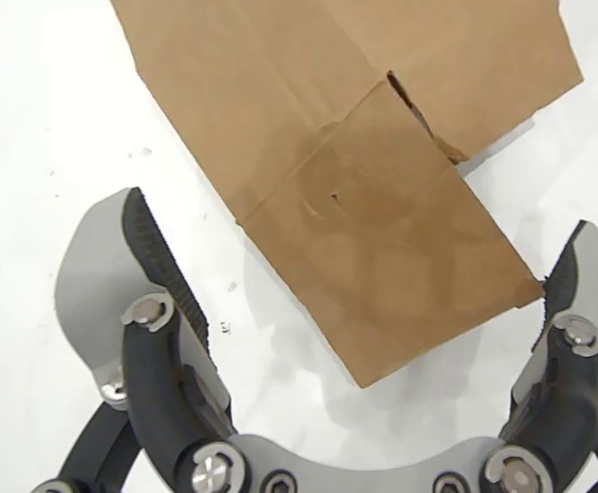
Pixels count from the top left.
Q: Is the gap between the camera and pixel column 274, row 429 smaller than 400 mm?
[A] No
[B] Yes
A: [B]
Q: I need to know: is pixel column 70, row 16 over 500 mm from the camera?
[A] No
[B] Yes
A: [A]
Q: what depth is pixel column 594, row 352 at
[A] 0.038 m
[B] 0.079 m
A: [B]
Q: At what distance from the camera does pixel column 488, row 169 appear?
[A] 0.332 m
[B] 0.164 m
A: [B]
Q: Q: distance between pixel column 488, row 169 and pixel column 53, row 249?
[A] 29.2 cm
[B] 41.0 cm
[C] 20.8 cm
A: [C]
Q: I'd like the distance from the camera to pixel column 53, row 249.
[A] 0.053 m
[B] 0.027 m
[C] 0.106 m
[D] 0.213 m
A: [D]
